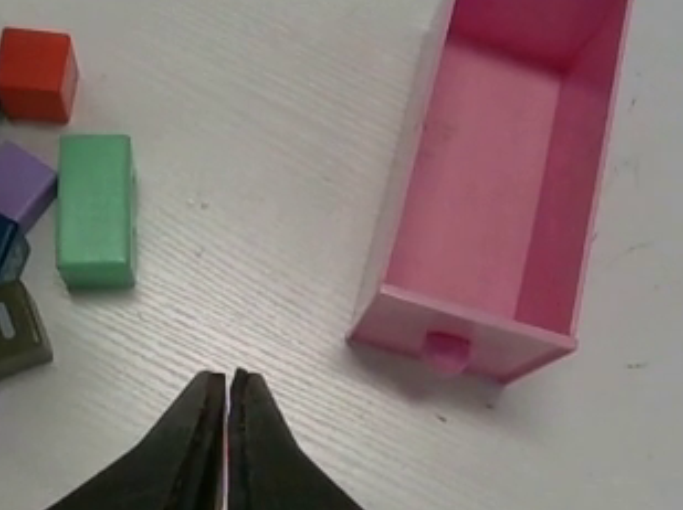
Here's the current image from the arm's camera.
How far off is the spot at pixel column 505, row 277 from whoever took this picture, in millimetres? approximately 398mm
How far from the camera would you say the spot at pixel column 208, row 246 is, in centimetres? approximately 38.2cm
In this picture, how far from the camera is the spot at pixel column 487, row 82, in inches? approximately 16.9in
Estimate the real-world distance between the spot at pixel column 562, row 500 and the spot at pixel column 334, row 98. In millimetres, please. approximately 208mm
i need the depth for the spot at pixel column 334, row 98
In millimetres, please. approximately 416mm
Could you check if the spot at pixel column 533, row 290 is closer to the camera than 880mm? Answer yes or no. yes
